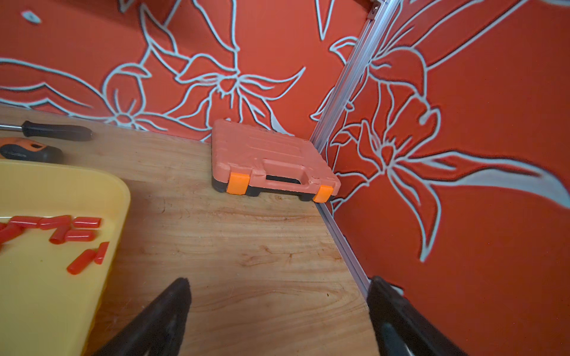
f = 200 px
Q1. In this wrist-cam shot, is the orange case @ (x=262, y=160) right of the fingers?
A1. no

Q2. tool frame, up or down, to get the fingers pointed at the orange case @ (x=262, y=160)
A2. down

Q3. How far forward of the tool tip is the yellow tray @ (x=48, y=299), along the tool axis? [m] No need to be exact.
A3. 0.05 m

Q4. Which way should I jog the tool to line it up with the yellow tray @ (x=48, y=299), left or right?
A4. left

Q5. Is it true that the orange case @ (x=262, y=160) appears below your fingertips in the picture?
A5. no

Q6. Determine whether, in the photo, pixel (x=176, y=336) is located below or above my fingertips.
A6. below

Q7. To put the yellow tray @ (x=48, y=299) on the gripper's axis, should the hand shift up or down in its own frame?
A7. down

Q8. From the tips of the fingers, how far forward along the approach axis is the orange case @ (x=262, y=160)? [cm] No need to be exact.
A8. 31 cm

